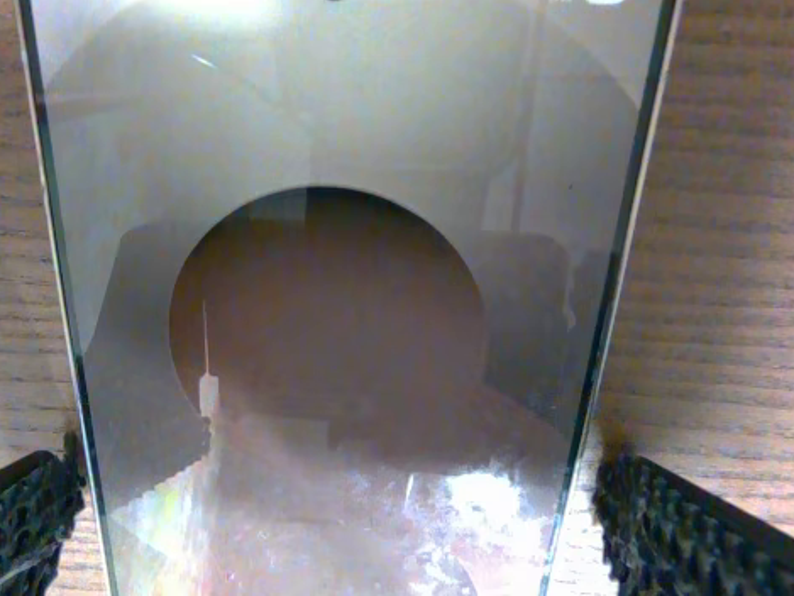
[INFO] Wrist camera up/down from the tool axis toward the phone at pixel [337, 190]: Up.
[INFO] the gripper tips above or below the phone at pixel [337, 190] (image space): Below.
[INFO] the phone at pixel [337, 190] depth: 2.9 inches.
